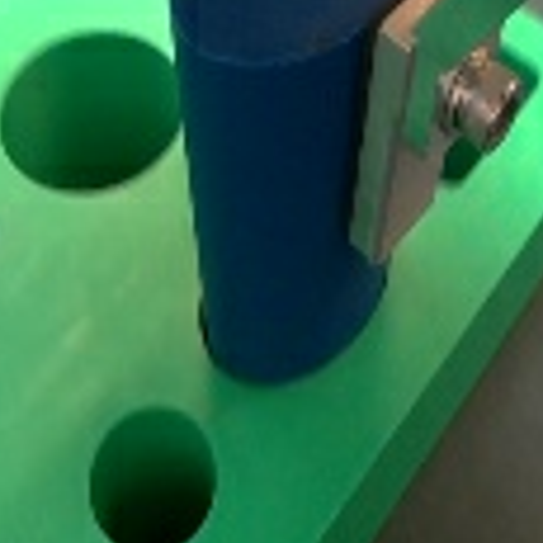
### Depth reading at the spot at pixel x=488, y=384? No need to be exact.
Approximately 23 cm.

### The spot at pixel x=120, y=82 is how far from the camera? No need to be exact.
24 cm or so.

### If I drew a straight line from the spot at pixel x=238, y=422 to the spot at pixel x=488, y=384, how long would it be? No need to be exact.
The distance is about 10 cm.

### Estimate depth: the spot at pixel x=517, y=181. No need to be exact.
Around 20 cm.

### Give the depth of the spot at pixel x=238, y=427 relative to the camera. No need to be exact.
Looks like 16 cm.

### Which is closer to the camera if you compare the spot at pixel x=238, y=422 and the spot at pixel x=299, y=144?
Pretty sure it's the spot at pixel x=299, y=144.

